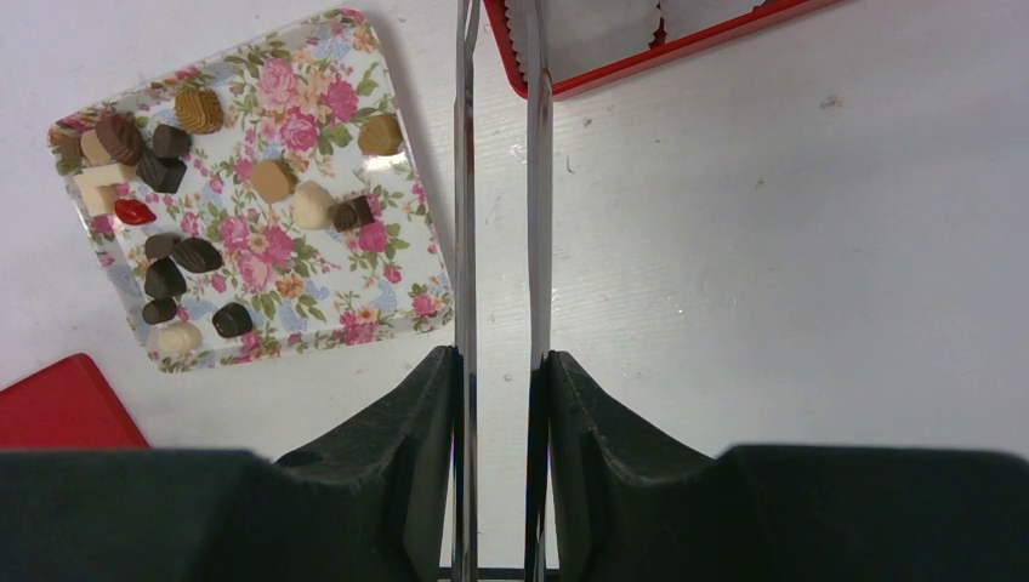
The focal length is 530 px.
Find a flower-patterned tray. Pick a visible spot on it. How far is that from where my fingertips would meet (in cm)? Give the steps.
Where the fingertips would meet: pixel (499, 355), depth ≈ 14.9 cm
Flower-patterned tray: pixel (334, 290), depth ≈ 39.6 cm
Forward = object depth - fingertip depth = 39.6 - 14.9 = 24.7 cm
Right of the fingertips ≈ -13.0 cm
Down from the fingertips ≈ -1.8 cm
Straight-line distance = √(forward² + right² + down²) = √(24.7² + (-13.0)² + (-1.8)²) = 28.0 cm
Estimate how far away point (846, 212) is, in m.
0.298
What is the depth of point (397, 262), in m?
0.375
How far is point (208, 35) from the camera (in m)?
0.359
